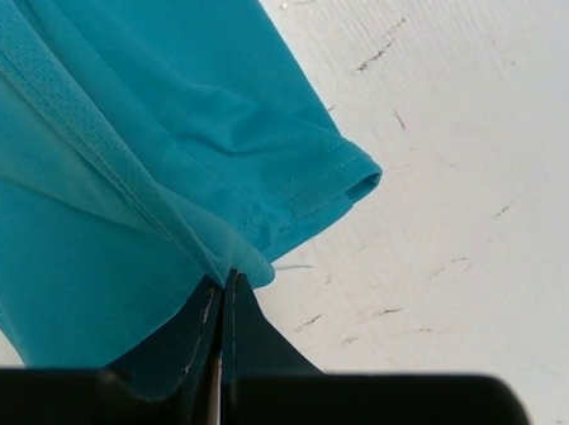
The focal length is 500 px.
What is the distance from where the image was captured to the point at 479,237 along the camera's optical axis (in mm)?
269

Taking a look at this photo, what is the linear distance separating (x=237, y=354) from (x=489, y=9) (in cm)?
23.7

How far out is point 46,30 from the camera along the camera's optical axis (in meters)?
0.200

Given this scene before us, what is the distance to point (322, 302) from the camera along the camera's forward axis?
0.254 meters

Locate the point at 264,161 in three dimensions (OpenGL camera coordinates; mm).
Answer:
(-9, 23, -224)

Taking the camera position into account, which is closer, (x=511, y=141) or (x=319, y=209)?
(x=319, y=209)

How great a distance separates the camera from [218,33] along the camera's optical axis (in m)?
0.220

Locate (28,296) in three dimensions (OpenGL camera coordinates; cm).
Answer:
(-11.7, -3.8, -21.7)

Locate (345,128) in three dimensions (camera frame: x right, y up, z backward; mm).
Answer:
(29, 41, -244)

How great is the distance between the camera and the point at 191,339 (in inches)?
3.56

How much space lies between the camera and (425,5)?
0.246 meters

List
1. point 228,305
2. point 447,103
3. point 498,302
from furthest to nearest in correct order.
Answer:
point 498,302
point 447,103
point 228,305

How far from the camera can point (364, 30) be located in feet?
0.789

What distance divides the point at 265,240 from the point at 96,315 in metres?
0.086

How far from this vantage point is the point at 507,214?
0.890 ft

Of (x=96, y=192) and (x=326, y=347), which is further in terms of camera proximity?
(x=326, y=347)

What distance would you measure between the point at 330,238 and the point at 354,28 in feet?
0.331

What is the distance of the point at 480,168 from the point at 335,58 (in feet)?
0.313

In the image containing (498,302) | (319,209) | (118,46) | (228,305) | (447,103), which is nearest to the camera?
(228,305)

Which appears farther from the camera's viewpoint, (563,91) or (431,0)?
(563,91)

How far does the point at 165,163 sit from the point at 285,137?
0.054m

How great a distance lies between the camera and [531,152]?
0.270 m

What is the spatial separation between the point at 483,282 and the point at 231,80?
0.171 metres
